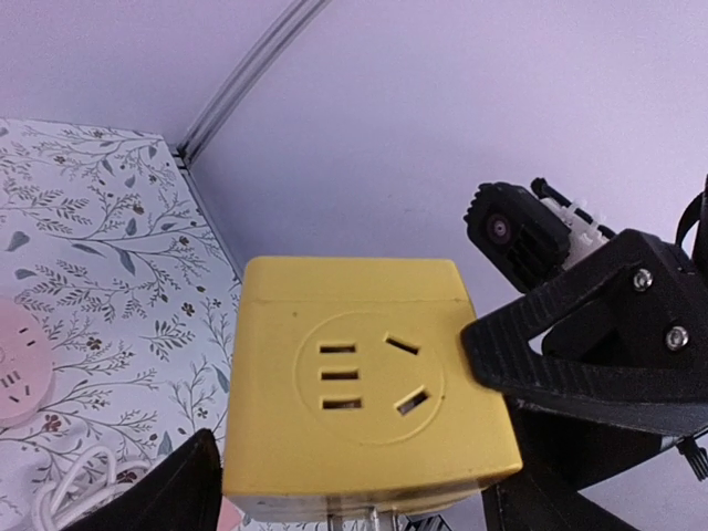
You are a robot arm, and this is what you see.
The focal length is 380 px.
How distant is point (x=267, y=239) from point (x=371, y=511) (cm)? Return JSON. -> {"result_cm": 51.1}
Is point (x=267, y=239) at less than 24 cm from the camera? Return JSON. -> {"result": false}
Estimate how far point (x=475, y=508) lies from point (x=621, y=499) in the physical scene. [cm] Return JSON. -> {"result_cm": 21.9}
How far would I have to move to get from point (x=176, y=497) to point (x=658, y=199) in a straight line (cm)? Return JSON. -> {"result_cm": 46.9}
